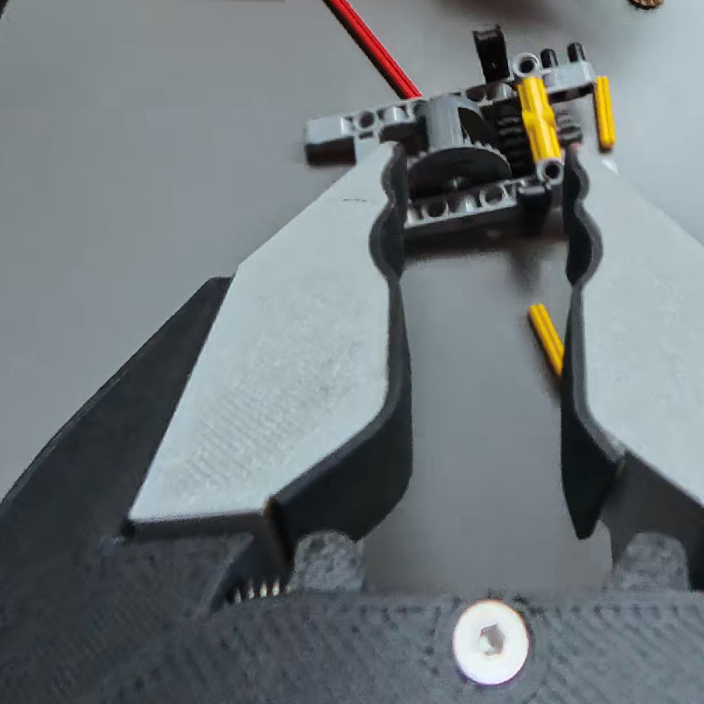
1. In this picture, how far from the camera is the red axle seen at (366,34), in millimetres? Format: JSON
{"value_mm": 185}
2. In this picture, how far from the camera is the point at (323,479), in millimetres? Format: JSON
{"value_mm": 73}
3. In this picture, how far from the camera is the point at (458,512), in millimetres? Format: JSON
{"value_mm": 162}
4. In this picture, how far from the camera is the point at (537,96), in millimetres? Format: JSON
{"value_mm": 150}
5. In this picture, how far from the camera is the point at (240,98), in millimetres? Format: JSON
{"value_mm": 196}
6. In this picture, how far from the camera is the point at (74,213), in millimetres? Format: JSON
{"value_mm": 199}
